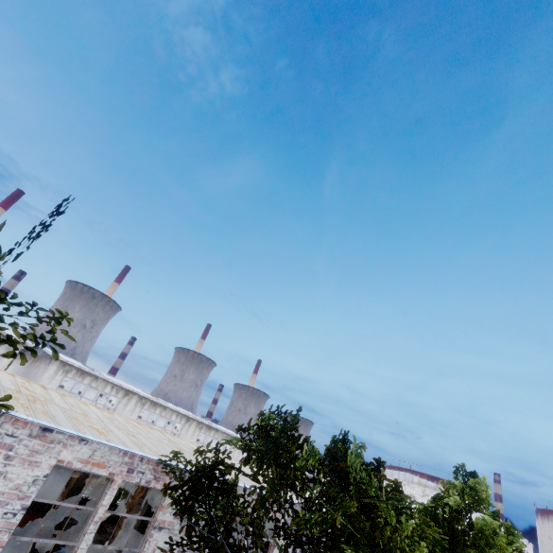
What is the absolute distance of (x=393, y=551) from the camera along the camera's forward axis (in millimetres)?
6137

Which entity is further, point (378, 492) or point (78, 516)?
point (78, 516)

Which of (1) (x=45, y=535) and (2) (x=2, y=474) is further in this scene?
(1) (x=45, y=535)

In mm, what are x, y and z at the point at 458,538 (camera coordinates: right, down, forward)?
(7997, 11491, 13062)

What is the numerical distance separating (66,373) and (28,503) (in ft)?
76.0

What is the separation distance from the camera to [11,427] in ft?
24.2

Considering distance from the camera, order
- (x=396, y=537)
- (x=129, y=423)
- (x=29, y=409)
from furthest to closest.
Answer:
(x=129, y=423) → (x=29, y=409) → (x=396, y=537)

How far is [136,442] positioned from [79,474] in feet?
28.1

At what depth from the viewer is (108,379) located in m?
28.7

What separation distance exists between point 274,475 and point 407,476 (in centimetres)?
5369

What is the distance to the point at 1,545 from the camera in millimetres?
6975

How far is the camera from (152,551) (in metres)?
9.29

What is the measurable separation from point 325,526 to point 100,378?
29619 mm

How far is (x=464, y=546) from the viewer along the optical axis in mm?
12155

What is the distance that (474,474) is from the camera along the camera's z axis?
1962 centimetres

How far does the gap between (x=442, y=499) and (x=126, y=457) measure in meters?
19.6

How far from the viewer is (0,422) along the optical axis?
725cm

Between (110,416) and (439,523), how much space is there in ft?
49.1

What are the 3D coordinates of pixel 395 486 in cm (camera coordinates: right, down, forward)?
(270, 476, 678)

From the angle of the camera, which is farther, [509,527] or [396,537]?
[509,527]

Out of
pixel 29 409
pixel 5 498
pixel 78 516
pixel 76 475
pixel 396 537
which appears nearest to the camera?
pixel 396 537

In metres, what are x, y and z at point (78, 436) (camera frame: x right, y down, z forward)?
(-5.26, 4.27, 8.11)

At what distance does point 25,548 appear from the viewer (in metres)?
12.7
